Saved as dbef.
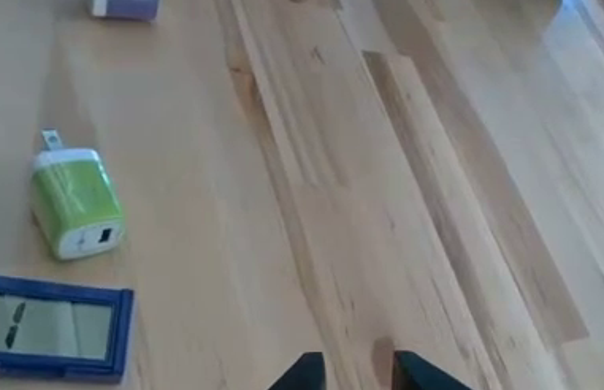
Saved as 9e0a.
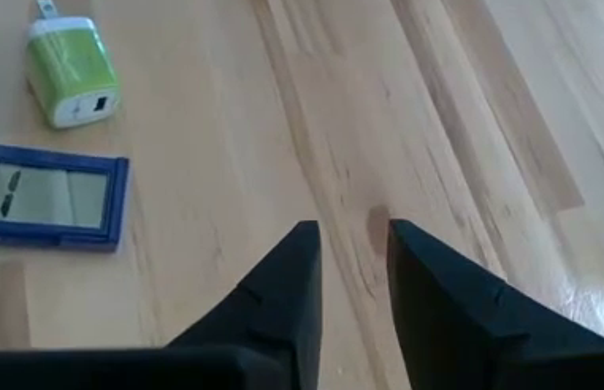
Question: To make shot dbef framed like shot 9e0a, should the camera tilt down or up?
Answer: down

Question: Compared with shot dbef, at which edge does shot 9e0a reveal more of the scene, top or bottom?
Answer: bottom

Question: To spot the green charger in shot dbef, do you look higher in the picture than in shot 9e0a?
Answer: no

